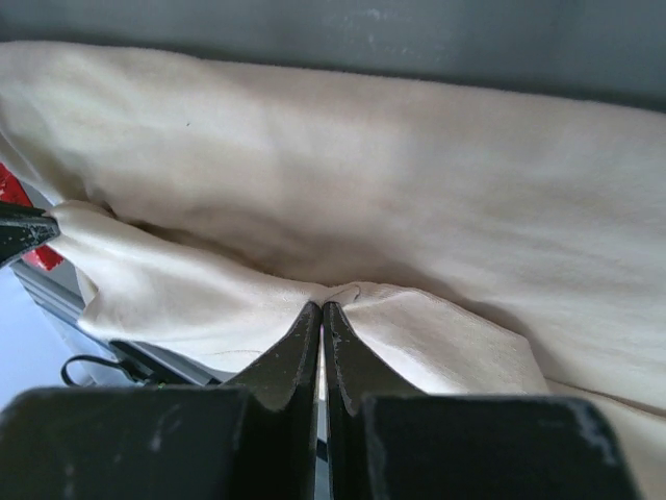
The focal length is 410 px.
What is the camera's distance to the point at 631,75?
9.0cm

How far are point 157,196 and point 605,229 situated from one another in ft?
0.647

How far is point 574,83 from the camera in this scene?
0.316 ft

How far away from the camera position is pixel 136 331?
226mm

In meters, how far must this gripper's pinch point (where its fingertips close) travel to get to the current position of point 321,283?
0.040

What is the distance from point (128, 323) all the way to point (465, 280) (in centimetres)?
18.5

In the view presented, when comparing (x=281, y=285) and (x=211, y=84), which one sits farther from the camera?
(x=281, y=285)

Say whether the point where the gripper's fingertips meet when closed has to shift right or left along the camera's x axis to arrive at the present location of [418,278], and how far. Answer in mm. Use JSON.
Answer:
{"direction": "right", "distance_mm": 37}

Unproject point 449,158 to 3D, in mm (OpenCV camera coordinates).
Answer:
(35, -29, 124)

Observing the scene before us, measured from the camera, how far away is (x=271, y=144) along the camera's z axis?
0.500ft

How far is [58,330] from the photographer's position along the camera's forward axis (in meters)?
0.621

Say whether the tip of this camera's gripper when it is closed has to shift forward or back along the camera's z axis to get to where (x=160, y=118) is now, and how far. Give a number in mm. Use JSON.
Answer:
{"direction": "forward", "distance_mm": 21}

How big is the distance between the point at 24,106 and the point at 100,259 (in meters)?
0.085

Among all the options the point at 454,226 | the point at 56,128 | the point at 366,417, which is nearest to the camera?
the point at 366,417

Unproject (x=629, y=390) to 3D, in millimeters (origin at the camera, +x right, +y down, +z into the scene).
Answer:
(104, 48, 142)

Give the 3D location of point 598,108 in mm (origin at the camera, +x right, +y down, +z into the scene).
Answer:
(64, -35, 96)

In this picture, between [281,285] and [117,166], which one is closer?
[281,285]

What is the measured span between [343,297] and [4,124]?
0.201m

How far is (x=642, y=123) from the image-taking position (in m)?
0.094

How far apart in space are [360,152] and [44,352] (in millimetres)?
712

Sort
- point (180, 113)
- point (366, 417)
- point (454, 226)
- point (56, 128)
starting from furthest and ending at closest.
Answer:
point (56, 128)
point (180, 113)
point (454, 226)
point (366, 417)

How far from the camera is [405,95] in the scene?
0.389 ft

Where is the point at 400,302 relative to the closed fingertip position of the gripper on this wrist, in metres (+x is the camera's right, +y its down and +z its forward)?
(0.030, -0.001, 0.012)

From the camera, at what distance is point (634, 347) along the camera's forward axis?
0.131 metres

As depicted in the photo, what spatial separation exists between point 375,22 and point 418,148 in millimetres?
37

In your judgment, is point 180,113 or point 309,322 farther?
point 180,113

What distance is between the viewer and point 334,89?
12.9 centimetres
